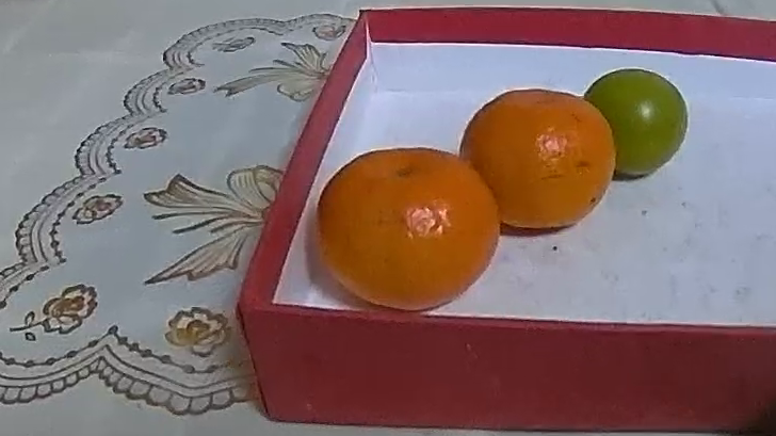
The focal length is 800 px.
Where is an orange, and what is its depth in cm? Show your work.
Position in the image: (410, 226)
Edge pixels: (317, 229), (499, 229)
Apparent size = 499 - 317 = 182 px
Physical size ≈ 4.5 cm
Distance from the camera = focal length × physical size / apparent size = 800 × 4.5 / 182 = 19.8 cm
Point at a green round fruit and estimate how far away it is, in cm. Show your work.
Position in the image: (641, 106)
Edge pixels: (622, 69), (661, 164)
Apparent size = √((661 - 622)² + (164 - 69)²) = 103 px
Physical size ≈ 3.3 cm
Distance from the camera = focal length × physical size / apparent size = 800 × 3.3 / 103 = 25.6 cm
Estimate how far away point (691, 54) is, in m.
0.302
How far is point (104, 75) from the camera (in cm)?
34.6
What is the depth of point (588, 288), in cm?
21.1
